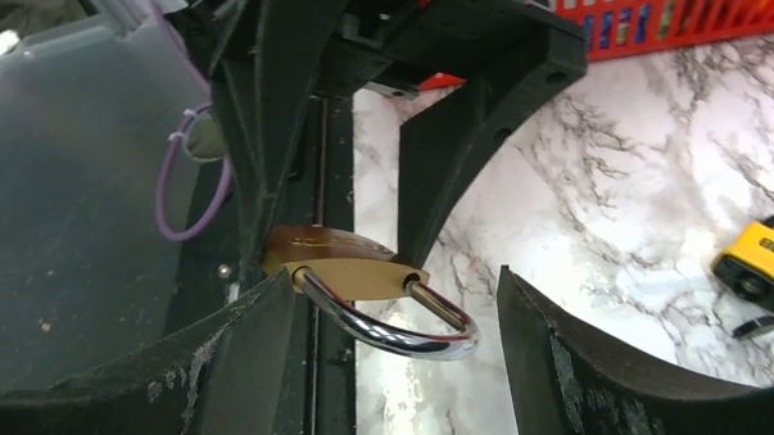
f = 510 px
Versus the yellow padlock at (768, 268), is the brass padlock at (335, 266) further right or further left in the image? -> Left
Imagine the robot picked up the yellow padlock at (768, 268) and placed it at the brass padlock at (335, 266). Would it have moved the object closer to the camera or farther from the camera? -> Closer
